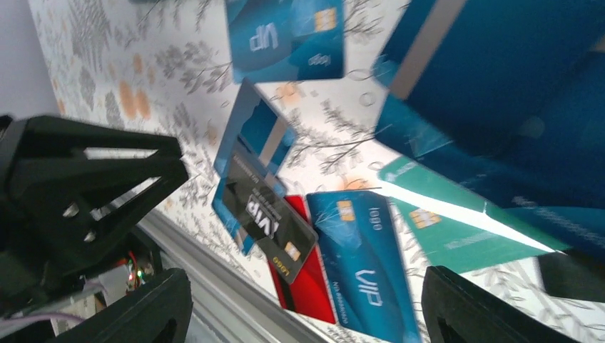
How big is the sideways gap from the hand to the teal VIP card at <469, 246>, and which way? Measure in cm. Just the number. Use signs: + is right.
Answer: 6.4
How far do the arm's fingertips sit from the black VIP card at <280, 231>? Measure in cm. Just the number.
Answer: 10.7
How much approach distance remains between the fingertips and the teal VIP card at <469, 246>? Measure in cm. Just the number.
Answer: 2.8
